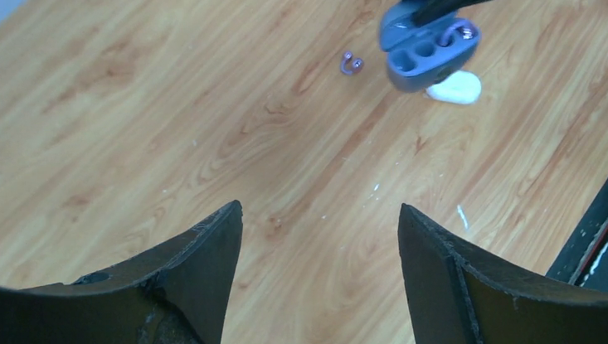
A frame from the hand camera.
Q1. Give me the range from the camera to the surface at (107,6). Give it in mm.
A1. 468

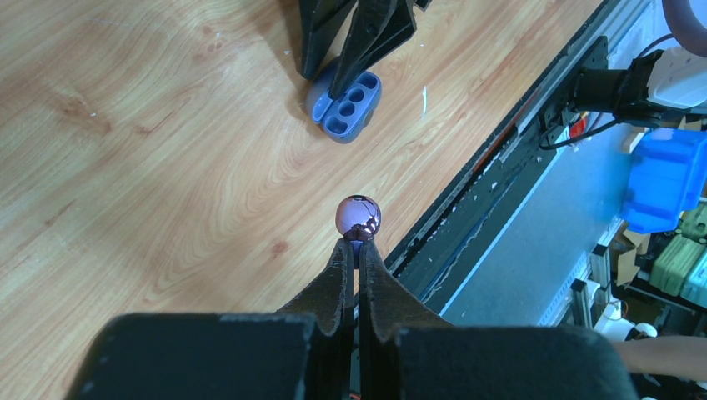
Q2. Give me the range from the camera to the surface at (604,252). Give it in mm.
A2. 847

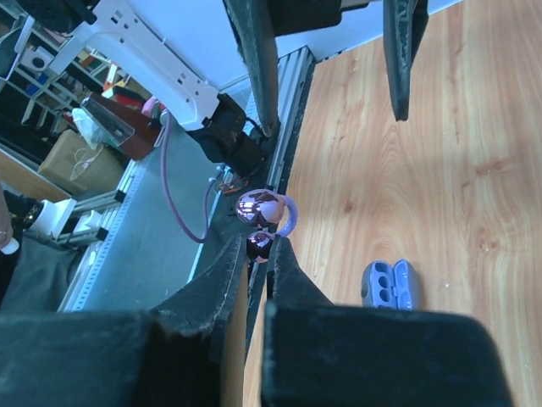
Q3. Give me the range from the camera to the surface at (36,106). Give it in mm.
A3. 4657

